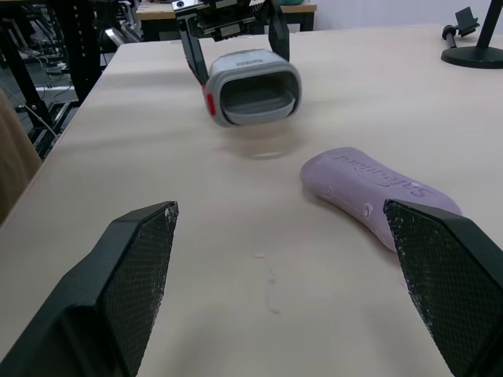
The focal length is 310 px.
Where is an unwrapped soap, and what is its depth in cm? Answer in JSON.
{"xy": [377, 188], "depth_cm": 16.3}
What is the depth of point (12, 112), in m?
0.64
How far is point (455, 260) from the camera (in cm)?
6.8
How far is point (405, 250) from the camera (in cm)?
9.1
